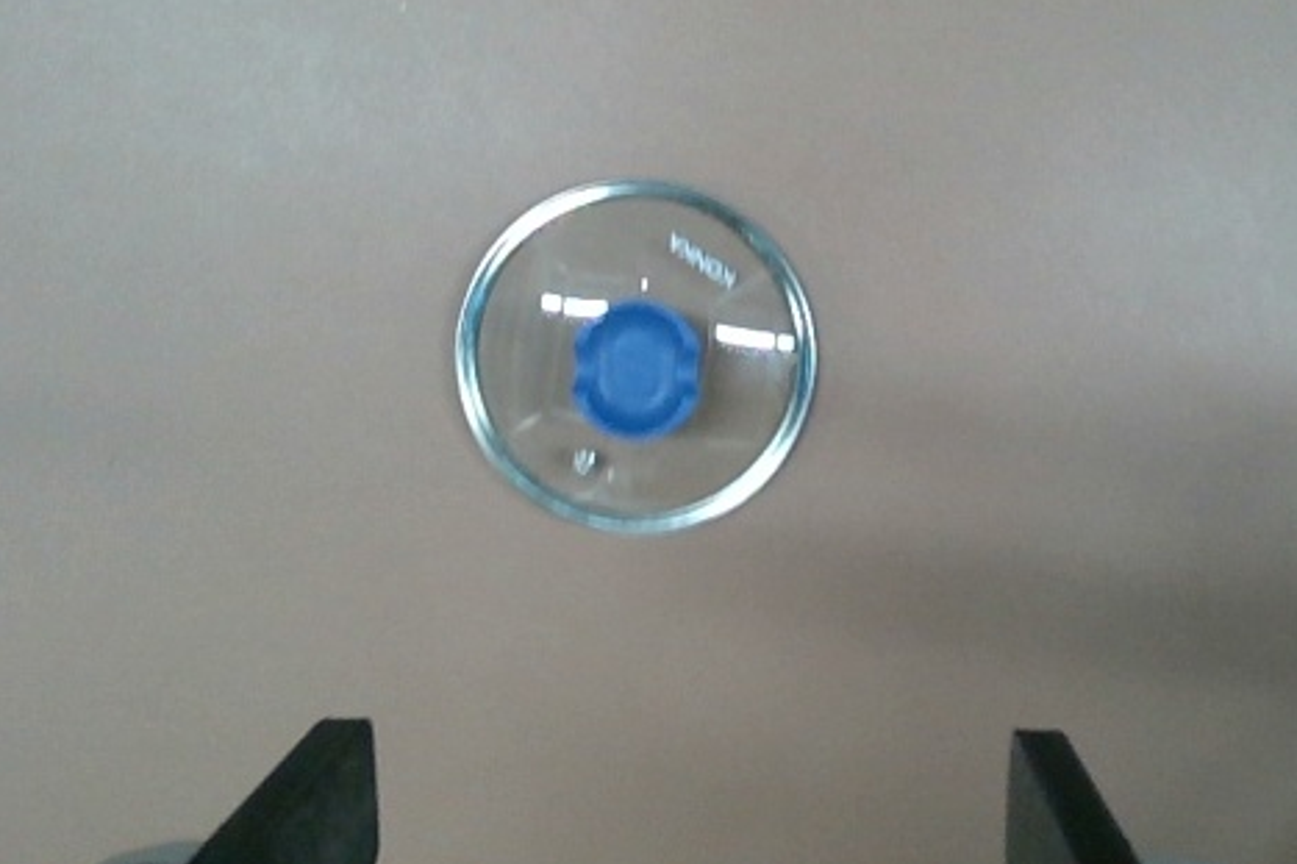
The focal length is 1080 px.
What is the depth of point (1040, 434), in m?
0.550
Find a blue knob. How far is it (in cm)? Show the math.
Pixel: (637, 356)
Edge pixels: (633, 438), (641, 302)
Apparent size = √((641 - 633)² + (438 - 302)²) = 136 px
True size ≈ 6.0 cm
Depth = focal length × true size / apparent size = 1080 × 6.0 / 136 = 47.6 cm
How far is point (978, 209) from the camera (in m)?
0.532
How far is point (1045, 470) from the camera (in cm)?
55.3
